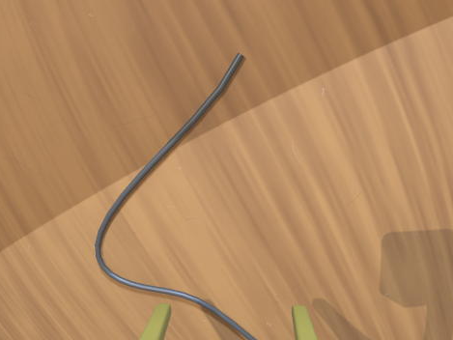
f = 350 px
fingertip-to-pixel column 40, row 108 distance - 134 mm
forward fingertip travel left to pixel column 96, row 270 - 33 mm
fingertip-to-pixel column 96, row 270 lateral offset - 78 mm to the left
